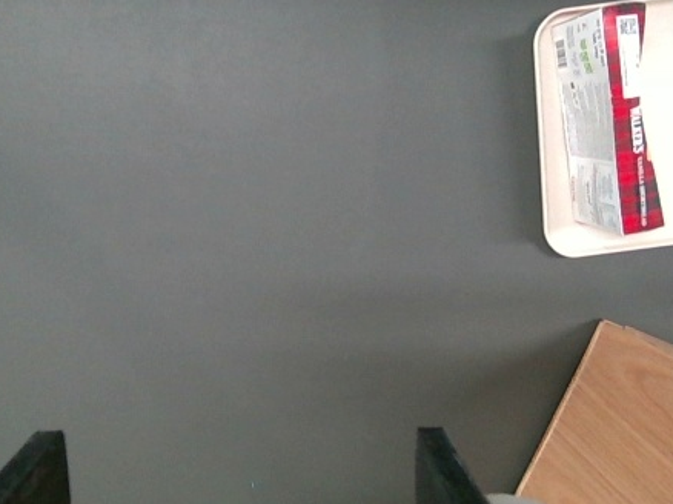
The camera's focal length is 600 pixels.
depth to the box near (x=610, y=119)	57.2 cm
the spot at (x=656, y=470) depth (from camera)	56.2 cm
line length the spot at (x=294, y=271) to the box near (x=610, y=119)	34.9 cm
depth of the spot at (x=195, y=360)	68.7 cm
point-to-point distance the spot at (x=656, y=470)–the spot at (x=286, y=214)	42.7 cm
the spot at (x=5, y=185) depth value	63.0 cm
the spot at (x=5, y=185) ↔ the spot at (x=441, y=185) distance	48.5 cm
